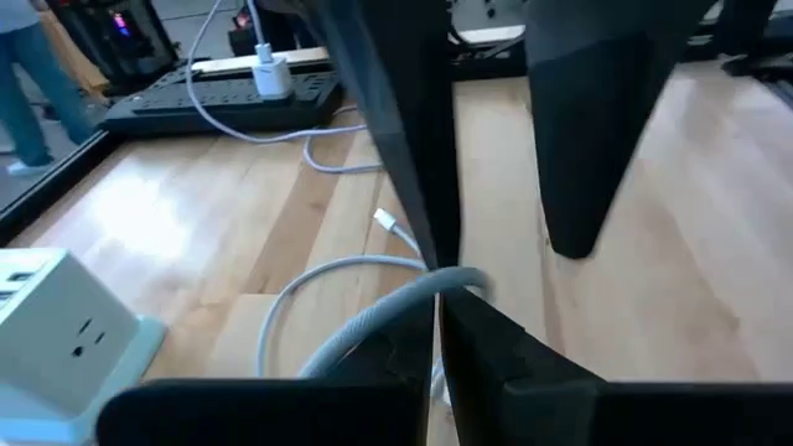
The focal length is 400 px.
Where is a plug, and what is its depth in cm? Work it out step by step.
Location: (270, 68)
Endpoints: (254, 76), (288, 67)
Size in pixels = √((288 − 254)² + (76 − 67)²) = 35 px
Real size ≈ 3.7 cm
Depth = focal length × real size / size in pixels = 400 × 3.7 / 35 = 42.3 cm
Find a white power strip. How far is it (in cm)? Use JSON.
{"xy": [78, 346], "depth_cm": 22.1}
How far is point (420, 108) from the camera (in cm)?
7.4
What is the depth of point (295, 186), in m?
0.382
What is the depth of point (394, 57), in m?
0.069
